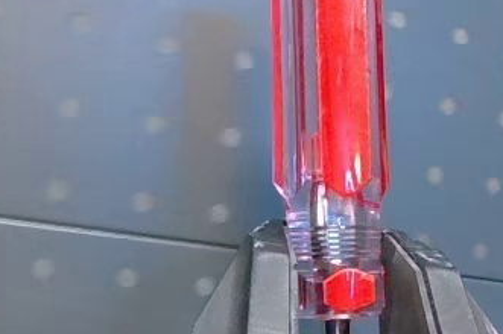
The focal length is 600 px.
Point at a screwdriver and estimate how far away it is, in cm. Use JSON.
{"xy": [330, 161], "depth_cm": 17.2}
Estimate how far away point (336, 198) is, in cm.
17.0
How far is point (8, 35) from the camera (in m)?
0.170
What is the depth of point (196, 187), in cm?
18.5
